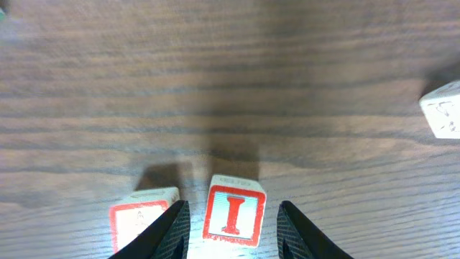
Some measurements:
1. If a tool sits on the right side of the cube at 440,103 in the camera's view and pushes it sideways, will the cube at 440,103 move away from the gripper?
No.
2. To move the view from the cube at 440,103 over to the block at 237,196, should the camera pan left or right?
Left.
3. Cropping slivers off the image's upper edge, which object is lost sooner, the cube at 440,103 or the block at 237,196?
The cube.
